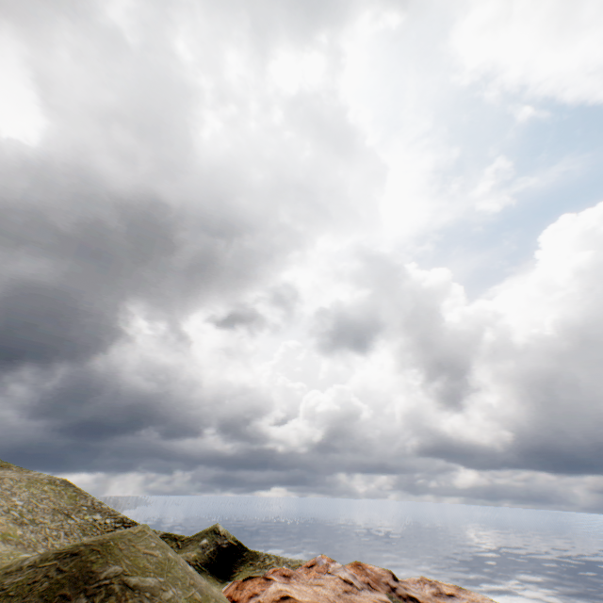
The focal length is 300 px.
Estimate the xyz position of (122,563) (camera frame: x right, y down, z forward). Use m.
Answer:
(-11.61, 16.97, 19.50)

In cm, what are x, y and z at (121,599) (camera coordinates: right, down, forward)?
(-1025, 1694, 1712)

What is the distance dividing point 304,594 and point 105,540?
15.9 meters

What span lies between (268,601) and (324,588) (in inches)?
286

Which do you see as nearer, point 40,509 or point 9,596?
point 9,596

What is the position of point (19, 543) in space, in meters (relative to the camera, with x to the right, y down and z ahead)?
(-29.22, 25.02, 31.22)

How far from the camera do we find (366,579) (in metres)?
31.8

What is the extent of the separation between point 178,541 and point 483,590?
8419 centimetres

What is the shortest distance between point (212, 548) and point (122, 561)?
2183cm

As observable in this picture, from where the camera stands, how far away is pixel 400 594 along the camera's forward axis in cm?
3325

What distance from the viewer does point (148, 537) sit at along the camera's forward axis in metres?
22.7

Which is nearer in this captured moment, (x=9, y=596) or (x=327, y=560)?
(x=9, y=596)

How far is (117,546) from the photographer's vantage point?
814 inches

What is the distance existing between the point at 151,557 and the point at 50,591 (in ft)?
19.1

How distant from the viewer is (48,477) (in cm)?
5081

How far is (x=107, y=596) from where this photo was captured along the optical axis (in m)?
17.2

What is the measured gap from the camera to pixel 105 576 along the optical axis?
18.2 m

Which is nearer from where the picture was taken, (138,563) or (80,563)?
(80,563)

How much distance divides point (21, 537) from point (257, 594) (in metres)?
28.3

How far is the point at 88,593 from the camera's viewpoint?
17.2m

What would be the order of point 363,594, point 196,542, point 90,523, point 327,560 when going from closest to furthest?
1. point 363,594
2. point 327,560
3. point 196,542
4. point 90,523

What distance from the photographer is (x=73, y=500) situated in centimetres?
4525

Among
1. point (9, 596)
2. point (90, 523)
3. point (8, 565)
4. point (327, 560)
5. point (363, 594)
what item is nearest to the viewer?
point (9, 596)
